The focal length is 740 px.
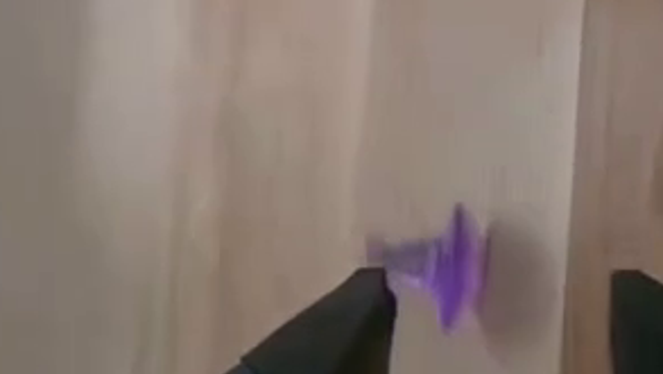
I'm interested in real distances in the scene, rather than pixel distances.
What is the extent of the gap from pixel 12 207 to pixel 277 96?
0.064 metres

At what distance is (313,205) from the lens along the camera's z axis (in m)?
0.156

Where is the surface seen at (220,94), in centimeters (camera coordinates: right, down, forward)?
(-2.3, -2.0, 16.4)

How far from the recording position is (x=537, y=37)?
0.485 feet

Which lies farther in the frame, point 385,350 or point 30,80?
point 30,80

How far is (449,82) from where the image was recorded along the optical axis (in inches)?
5.97

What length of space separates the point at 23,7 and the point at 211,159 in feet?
0.193

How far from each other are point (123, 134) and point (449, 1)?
7.7 cm

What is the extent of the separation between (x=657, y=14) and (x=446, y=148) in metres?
0.051

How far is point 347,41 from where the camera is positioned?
0.519 feet

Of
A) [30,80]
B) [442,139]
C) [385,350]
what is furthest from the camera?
[30,80]

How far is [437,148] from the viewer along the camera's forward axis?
15.1 centimetres

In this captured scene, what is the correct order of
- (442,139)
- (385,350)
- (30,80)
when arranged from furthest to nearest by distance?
(30,80) > (442,139) > (385,350)

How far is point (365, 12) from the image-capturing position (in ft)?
0.518

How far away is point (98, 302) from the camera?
0.166 meters

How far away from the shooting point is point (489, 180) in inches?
5.80

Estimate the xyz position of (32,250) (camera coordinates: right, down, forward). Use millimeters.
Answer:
(-64, 14, 171)

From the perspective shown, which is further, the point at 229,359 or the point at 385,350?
the point at 229,359

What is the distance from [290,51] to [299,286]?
1.99 inches

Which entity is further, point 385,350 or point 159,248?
point 159,248

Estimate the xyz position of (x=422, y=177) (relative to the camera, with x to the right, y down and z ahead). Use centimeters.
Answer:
(1.9, -0.2, 15.1)

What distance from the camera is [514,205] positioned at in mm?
145

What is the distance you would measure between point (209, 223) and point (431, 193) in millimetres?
48
